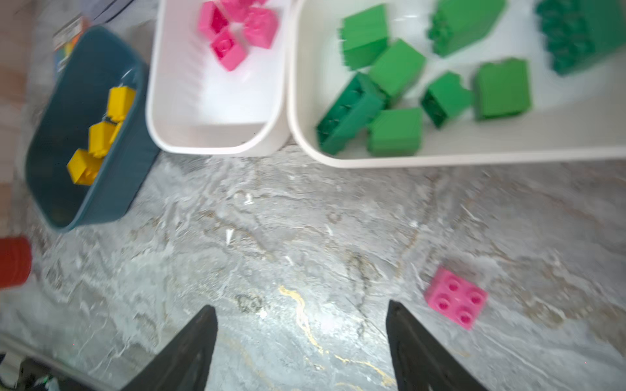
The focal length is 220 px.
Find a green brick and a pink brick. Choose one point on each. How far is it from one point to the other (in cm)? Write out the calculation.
Green brick: at (362, 101), depth ~ 17.3 cm
Pink brick: at (455, 297), depth ~ 17.2 cm
Difference in the image plane ~ 16.4 cm
Depth difference = 17.3 - 17.2 = 0.1 cm
Straight-line distance = sqrt(difference in the image plane**2 + depth difference**2) = sqrt(16.4**2 + 0.1**2) = 16.4 cm
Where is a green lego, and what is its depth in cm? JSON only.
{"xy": [464, 19], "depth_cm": 17.3}
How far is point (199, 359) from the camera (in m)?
0.078
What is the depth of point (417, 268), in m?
0.199
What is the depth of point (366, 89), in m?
0.171
